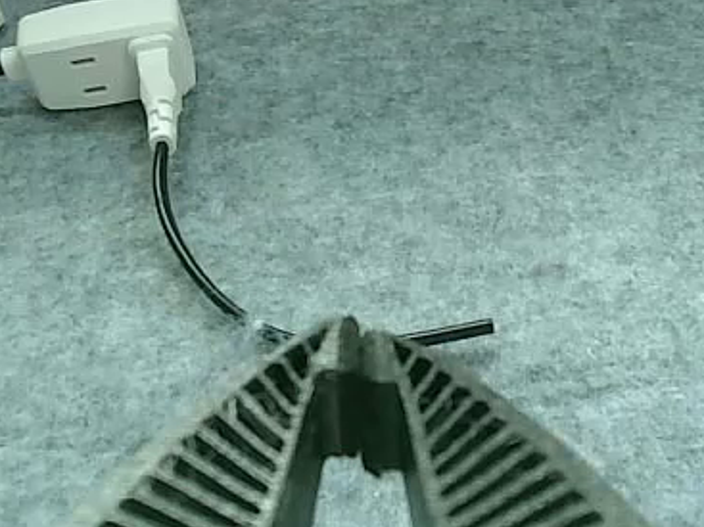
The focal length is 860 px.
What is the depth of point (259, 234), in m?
0.244
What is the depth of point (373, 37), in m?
0.307
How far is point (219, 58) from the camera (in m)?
0.299
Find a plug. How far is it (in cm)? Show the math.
Location: (117, 48)
Edges: (23, 19), (195, 79)
Apparent span = √((195 - 23)² + (79 - 19)²) = 182 px
Actual span ≈ 5.4 cm
Distance from the camera = focal length × actual span / apparent span = 860 × 5.4 / 182 = 25.5 cm
